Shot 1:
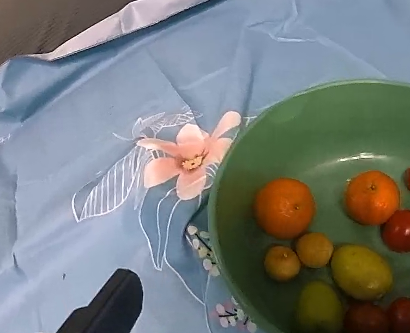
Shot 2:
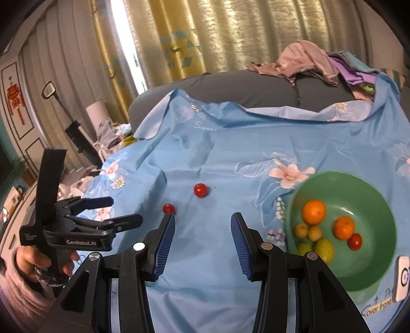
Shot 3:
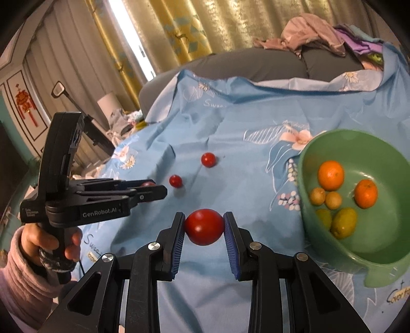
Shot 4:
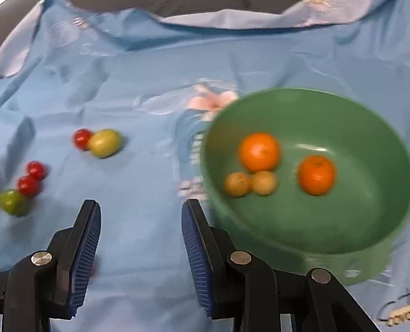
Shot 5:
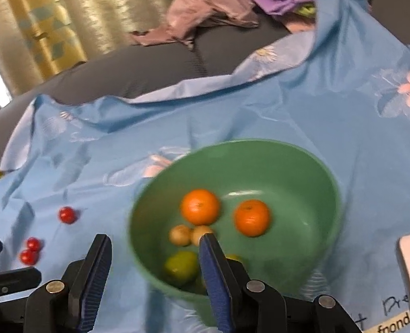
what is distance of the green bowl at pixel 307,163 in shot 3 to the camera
Approx. 0.174 m
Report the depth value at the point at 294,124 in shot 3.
Approx. 0.308 m
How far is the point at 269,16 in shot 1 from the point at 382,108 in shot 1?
Approx. 0.252 m
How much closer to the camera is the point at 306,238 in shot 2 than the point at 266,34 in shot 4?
0.365 m
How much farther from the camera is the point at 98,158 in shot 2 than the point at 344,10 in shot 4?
0.747 m
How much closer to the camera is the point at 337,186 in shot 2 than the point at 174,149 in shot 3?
0.183 m
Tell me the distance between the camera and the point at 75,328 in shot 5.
Approx. 0.054 m
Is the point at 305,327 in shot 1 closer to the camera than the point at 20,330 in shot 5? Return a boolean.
False
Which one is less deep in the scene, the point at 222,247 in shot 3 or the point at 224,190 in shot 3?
The point at 222,247 in shot 3
